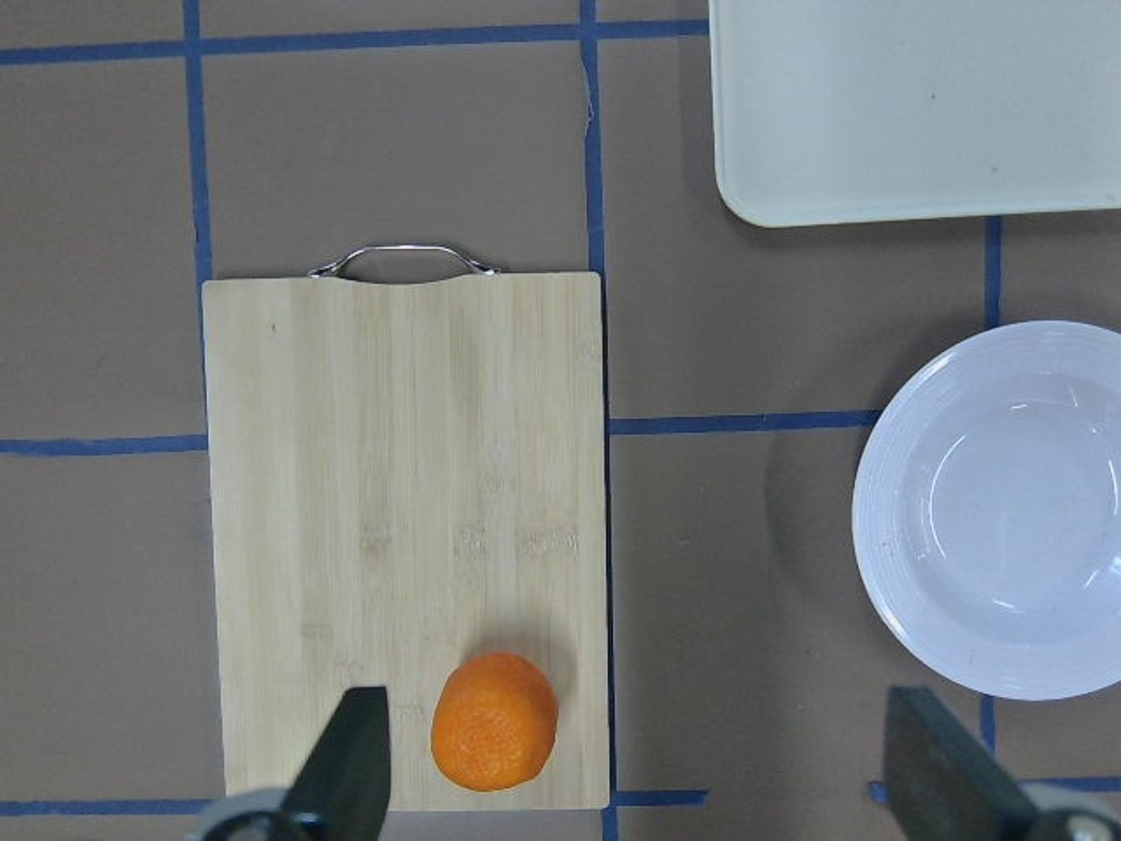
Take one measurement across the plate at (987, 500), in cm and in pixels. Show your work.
True size ≈ 21.7 cm
Edges: (987, 333), (987, 692)
Size in pixels = 692 − 333 = 359 px
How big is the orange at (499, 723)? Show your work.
True size ≈ 6.8 cm
Edges: (439, 703), (552, 741)
Size in pixels = √((552 − 439)² + (741 − 703)²) = 119 px
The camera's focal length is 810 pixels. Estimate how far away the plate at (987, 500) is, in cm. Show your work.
Distance from the camera = focal length × true size ÷ size in pixels = 810 × 21.7 ÷ 359 = 49.0 cm
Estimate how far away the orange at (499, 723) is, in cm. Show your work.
Distance from the camera = focal length × true size ÷ size in pixels = 810 × 6.8 ÷ 119 = 46.3 cm
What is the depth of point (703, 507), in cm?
51.2
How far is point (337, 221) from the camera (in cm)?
50.2
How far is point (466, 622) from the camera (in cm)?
51.3
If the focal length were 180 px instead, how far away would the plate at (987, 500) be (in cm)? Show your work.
Distance from the camera = focal length × true size ÷ size in pixels = 180 × 21.7 ÷ 359 = 10.9 cm
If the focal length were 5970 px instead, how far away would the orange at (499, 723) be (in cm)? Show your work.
Distance from the camera = focal length × true size ÷ size in pixels = 5970 × 6.8 ÷ 119 = 341.1 cm
